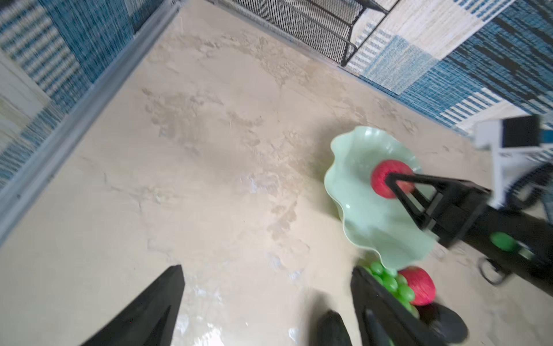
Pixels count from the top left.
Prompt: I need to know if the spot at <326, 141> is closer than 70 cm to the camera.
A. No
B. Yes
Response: B

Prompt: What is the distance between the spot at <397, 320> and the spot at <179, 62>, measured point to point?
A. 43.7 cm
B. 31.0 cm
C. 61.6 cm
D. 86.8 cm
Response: A

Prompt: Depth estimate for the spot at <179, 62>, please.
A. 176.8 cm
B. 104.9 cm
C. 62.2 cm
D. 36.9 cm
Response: D

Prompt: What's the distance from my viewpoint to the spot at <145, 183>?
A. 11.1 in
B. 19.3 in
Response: A

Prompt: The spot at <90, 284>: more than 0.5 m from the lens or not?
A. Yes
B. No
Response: B

